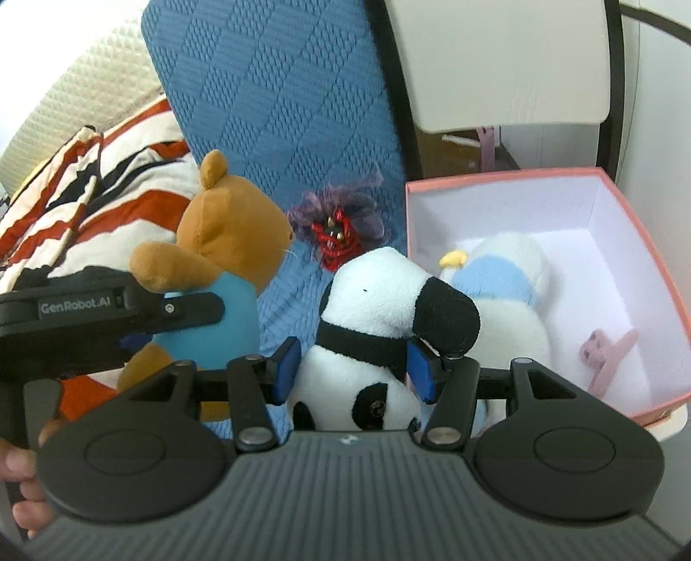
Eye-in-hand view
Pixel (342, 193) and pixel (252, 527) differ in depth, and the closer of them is pixel (252, 527).
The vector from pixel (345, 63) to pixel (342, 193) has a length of one hundred eighty-two millimetres.
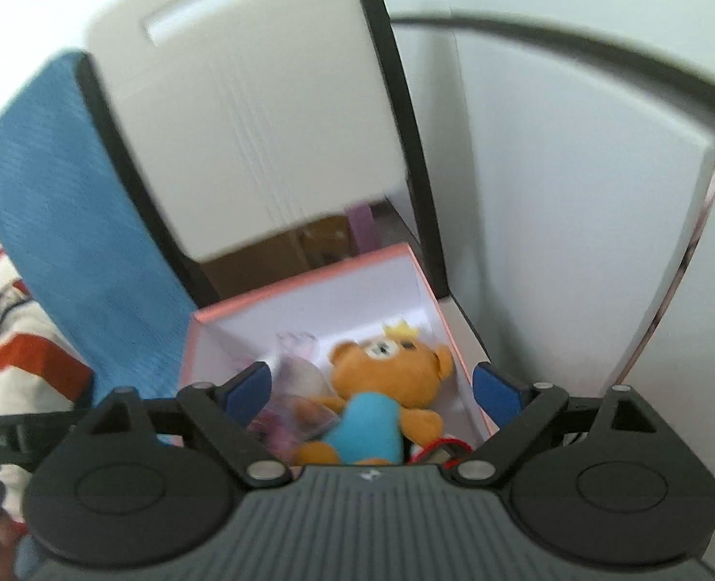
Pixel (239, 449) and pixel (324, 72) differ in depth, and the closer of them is pixel (239, 449).
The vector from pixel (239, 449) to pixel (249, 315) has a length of three hundred ninety-one millimetres.
